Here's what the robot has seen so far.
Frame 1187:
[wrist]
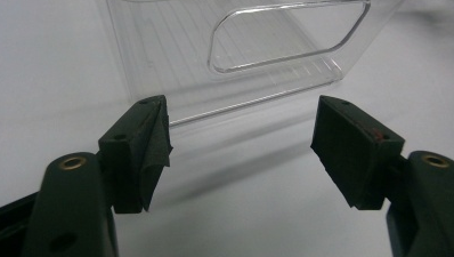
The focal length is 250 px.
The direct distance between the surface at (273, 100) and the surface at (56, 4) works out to 6.8 inches.
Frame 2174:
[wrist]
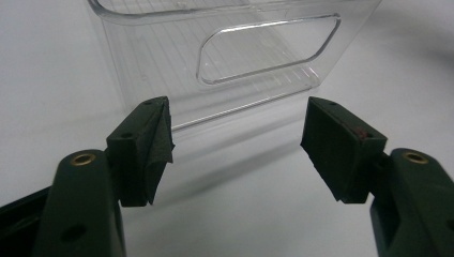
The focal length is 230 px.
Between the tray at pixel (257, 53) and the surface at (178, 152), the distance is 4.7 inches.
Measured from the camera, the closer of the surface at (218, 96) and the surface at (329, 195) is the surface at (329, 195).
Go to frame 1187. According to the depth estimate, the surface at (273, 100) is 6.6 inches from the camera.
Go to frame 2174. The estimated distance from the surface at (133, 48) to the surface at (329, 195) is 6.9 inches.
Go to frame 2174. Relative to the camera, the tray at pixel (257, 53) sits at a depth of 8.2 inches.
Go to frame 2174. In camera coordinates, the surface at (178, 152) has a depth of 5.6 inches.
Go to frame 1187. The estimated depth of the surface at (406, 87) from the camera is 7.9 inches.
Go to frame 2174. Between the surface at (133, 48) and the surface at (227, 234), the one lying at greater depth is the surface at (133, 48).
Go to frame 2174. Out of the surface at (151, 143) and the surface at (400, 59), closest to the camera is the surface at (151, 143).
